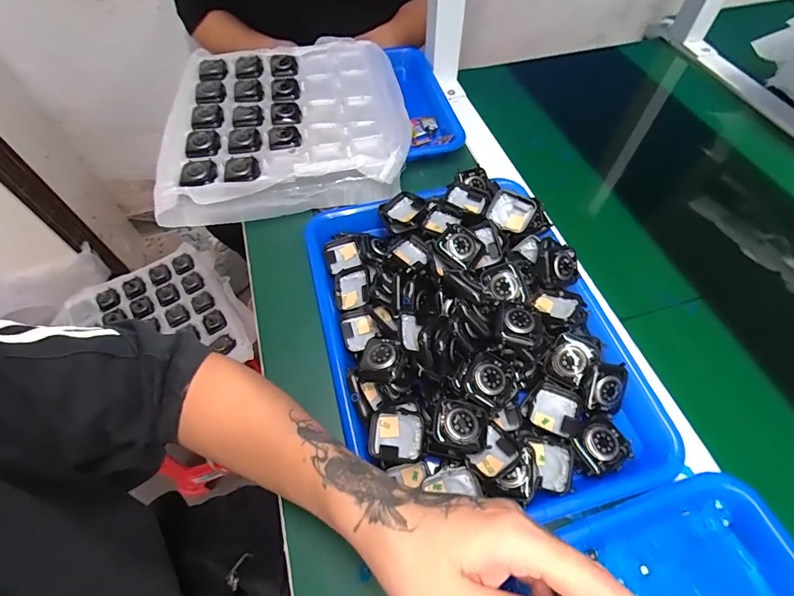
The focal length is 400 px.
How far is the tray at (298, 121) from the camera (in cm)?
53.3
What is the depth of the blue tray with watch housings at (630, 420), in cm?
35.9
